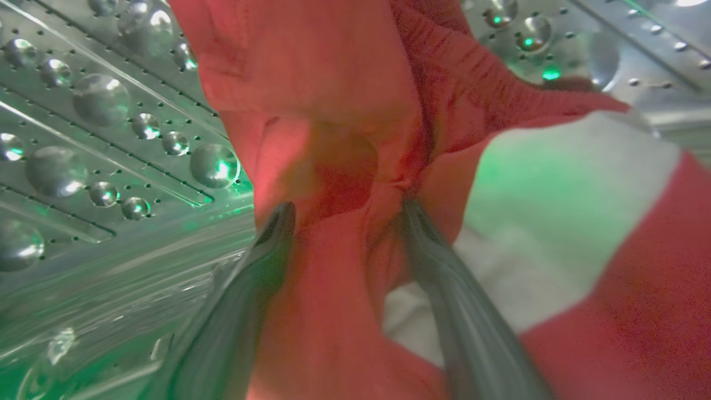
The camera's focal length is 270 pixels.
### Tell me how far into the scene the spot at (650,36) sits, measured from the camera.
187mm

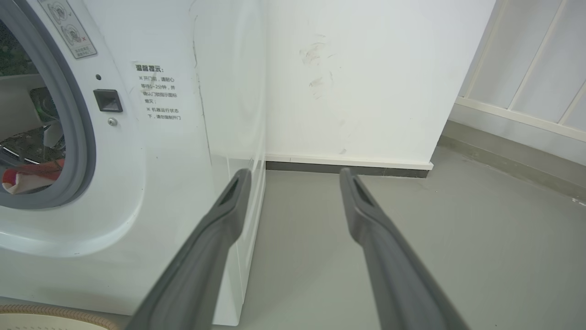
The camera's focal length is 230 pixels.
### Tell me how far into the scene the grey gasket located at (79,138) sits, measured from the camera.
238mm

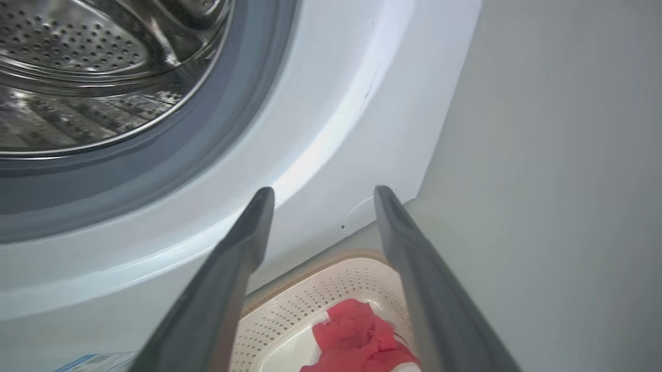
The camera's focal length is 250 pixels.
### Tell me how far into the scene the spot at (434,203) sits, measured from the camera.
491mm

